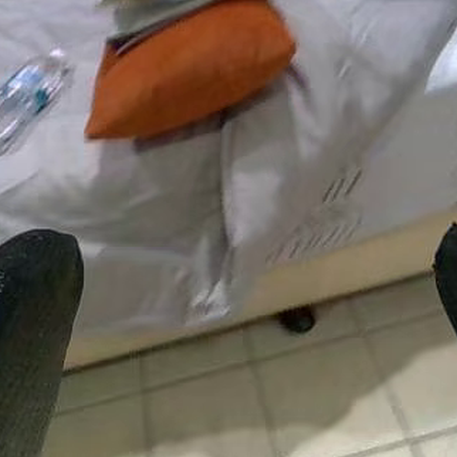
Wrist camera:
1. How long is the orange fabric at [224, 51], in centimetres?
22.2 centimetres
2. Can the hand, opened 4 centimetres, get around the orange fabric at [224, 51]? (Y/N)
N
